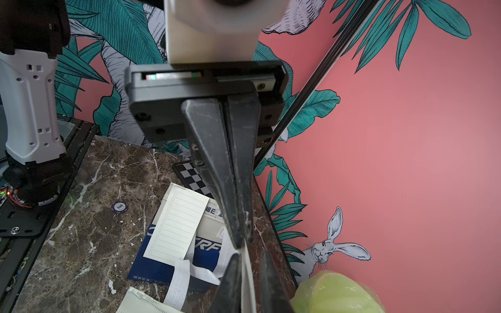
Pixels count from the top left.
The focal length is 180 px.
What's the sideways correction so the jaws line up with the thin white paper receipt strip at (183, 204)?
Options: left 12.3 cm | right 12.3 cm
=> left 12.3 cm
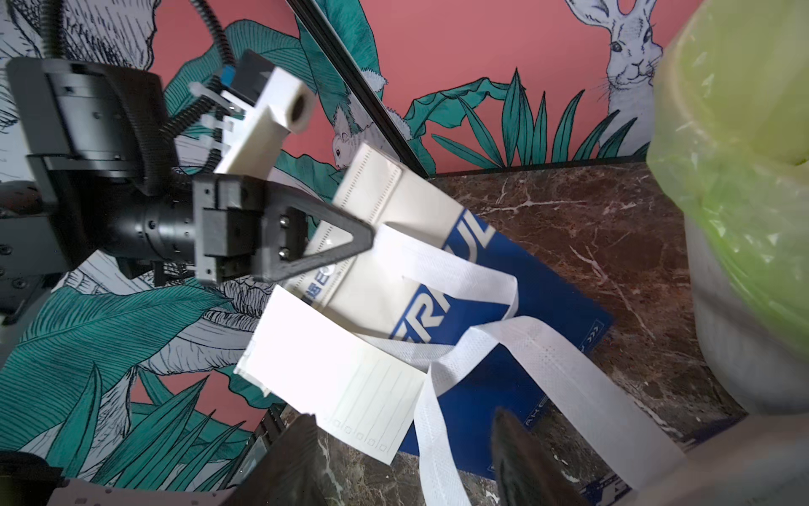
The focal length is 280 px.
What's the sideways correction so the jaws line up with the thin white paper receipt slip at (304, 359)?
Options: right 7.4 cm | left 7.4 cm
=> left 7.4 cm
